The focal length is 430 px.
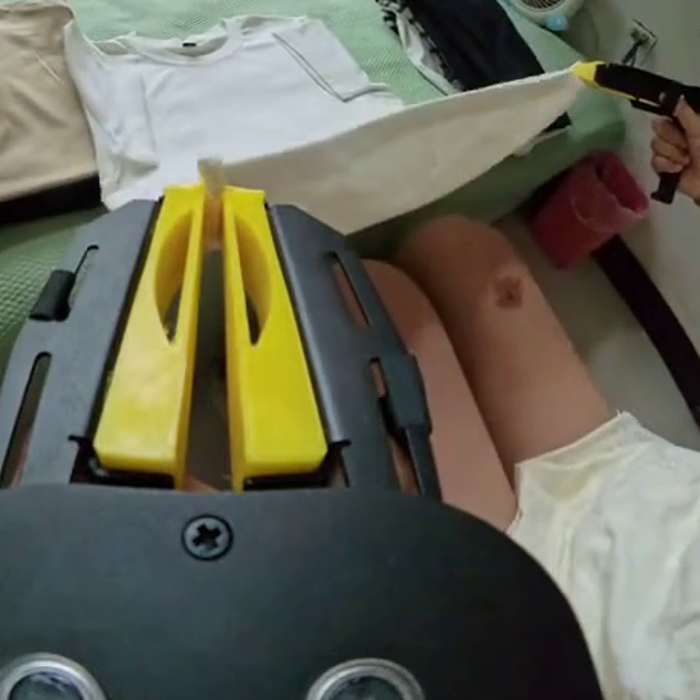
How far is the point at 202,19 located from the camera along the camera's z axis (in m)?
0.529

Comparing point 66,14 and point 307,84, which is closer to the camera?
point 66,14

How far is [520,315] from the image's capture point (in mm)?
456

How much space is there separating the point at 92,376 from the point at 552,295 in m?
1.438

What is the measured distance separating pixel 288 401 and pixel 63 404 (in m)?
0.039

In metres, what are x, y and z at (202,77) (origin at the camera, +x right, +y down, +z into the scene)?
(-0.191, -0.373, 0.482)

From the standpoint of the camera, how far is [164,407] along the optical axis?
0.227 ft

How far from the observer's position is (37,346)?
66 mm

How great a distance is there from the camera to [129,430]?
0.065 meters

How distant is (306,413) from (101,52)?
0.624 m

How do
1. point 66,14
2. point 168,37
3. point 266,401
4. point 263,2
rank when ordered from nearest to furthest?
point 266,401
point 66,14
point 168,37
point 263,2

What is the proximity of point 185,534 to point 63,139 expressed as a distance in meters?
0.458

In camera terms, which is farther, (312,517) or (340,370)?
(340,370)

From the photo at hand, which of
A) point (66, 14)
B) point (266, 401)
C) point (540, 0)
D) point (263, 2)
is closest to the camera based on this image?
point (266, 401)

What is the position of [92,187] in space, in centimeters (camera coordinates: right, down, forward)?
(-26.3, -15.9, 36.2)

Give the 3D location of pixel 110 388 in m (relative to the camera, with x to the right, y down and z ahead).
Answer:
(-0.040, 0.009, 0.068)

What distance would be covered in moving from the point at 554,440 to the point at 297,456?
1.410 feet

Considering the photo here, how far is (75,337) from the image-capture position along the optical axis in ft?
0.229

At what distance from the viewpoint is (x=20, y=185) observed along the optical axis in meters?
0.304

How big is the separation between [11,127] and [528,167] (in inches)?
31.99

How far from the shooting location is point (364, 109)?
1.839 ft

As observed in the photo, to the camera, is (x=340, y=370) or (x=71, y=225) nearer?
(x=340, y=370)

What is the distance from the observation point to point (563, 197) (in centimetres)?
119.9
